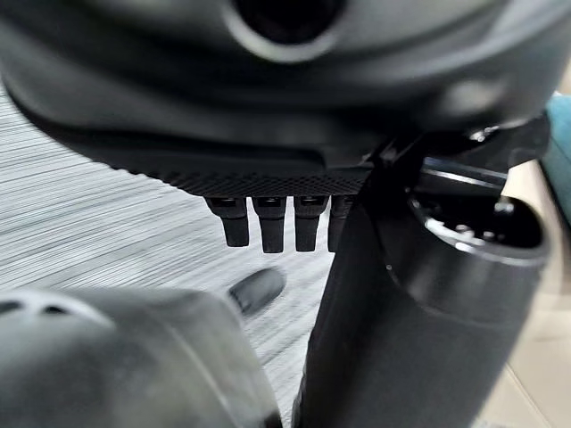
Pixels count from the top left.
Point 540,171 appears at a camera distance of 0.47 m.
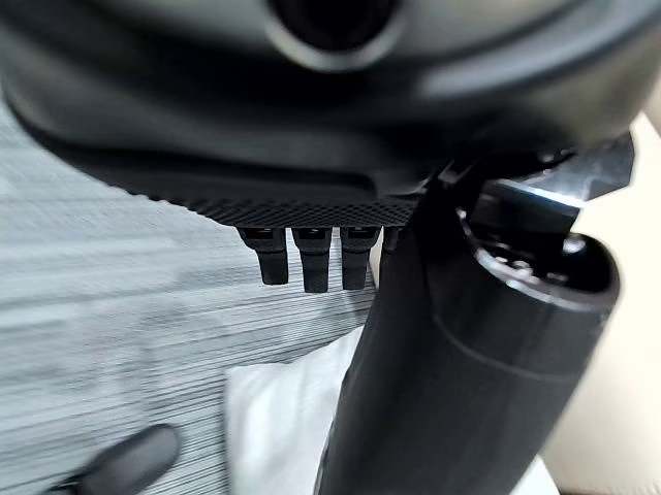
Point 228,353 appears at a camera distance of 0.56 m.
